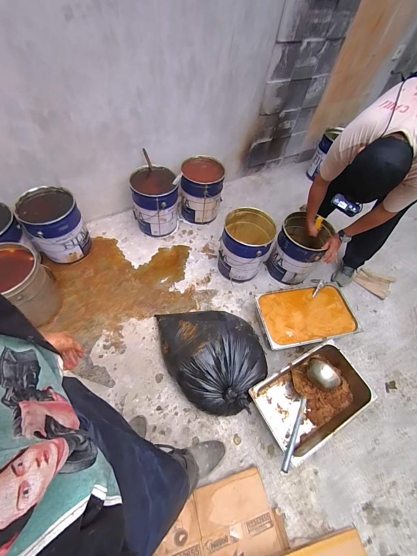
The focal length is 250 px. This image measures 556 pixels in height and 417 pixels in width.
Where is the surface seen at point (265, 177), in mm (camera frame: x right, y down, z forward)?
(444, -785, 1976)

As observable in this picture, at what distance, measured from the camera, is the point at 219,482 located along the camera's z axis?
1.001m

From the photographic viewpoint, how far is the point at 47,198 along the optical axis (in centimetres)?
130.6

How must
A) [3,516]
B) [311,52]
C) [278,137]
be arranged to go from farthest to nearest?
[278,137] > [311,52] > [3,516]

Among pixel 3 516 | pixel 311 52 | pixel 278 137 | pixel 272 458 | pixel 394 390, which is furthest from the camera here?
pixel 278 137

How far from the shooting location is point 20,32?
2.976ft

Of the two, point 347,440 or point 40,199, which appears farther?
point 40,199

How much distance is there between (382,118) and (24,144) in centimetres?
145.6

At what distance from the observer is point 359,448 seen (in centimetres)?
109.7

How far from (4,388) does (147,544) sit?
0.401 m

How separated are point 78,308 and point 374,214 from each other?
149.3cm

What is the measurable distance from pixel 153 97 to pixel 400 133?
1.063 metres

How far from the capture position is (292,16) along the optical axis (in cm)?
117.8

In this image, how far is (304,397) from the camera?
1136 mm

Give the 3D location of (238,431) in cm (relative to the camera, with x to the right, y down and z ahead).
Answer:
(13.2, 67.0, 110.8)

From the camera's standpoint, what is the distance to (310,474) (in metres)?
1.042

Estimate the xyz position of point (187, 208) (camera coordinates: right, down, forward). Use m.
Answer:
(-0.139, -0.451, 1.655)

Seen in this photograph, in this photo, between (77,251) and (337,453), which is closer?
(337,453)

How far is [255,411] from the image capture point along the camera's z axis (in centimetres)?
115.4

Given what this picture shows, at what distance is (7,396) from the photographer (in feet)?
0.764

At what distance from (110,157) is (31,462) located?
1527 millimetres

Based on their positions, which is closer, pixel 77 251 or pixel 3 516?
pixel 3 516

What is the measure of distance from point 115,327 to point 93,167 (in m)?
0.883
